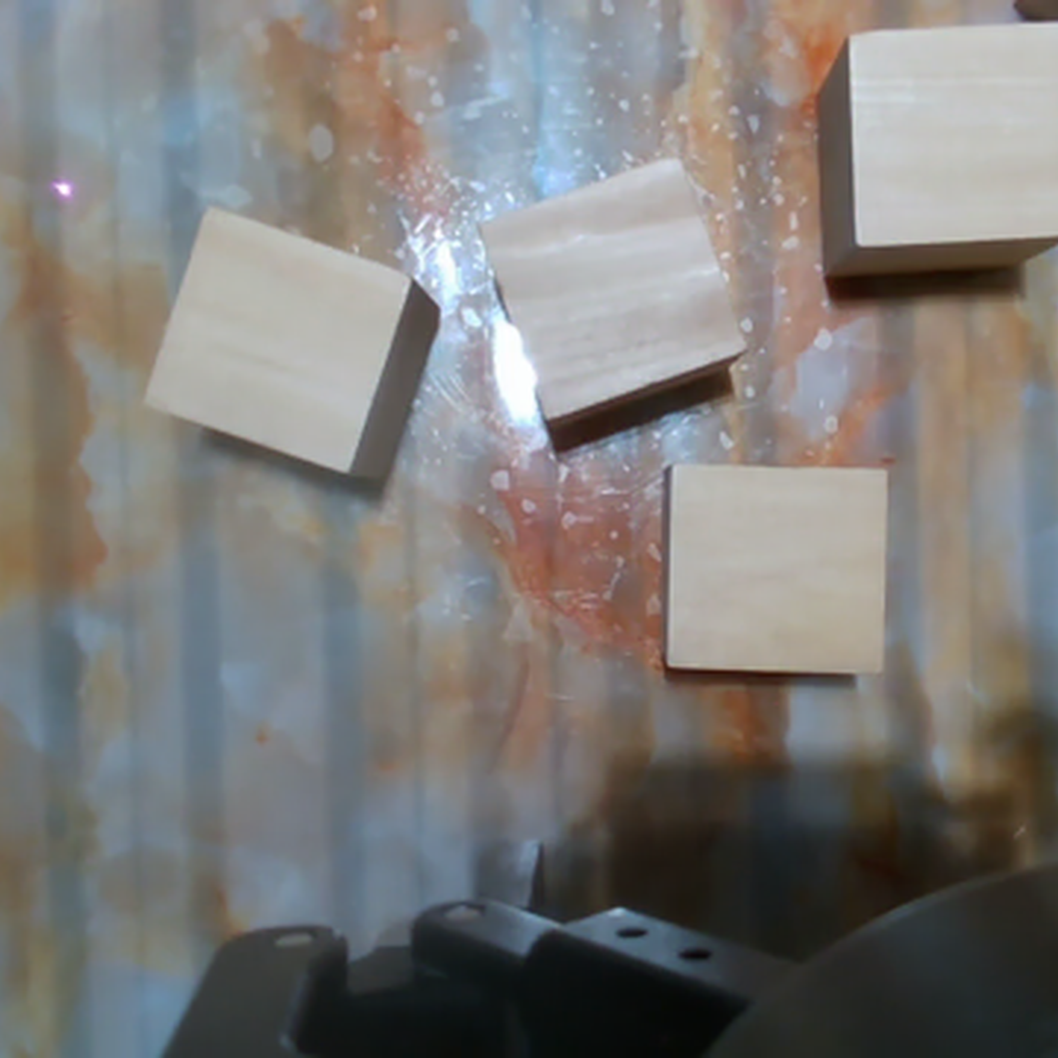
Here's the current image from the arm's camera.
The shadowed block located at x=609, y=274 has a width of 5.8 cm.
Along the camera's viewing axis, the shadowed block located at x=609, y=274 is 37.0 cm out.
